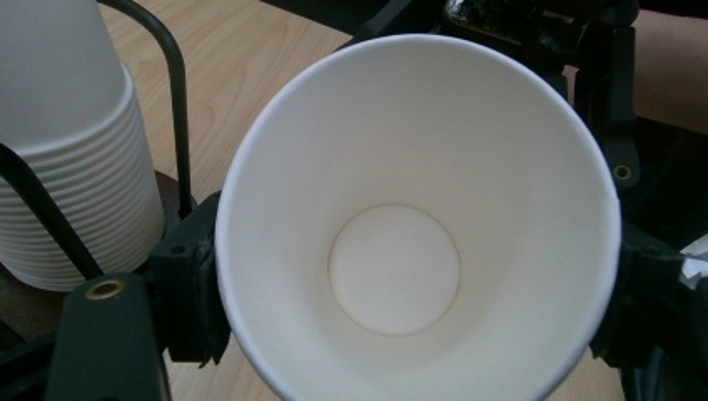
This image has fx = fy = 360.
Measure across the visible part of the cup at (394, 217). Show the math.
Real size ≈ 7.2 cm
Opposite edges: (217, 217), (618, 217)
Size in the image = 618 - 217 = 401 px
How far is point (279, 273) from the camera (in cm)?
8.3
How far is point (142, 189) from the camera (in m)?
0.173
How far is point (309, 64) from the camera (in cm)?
38.7
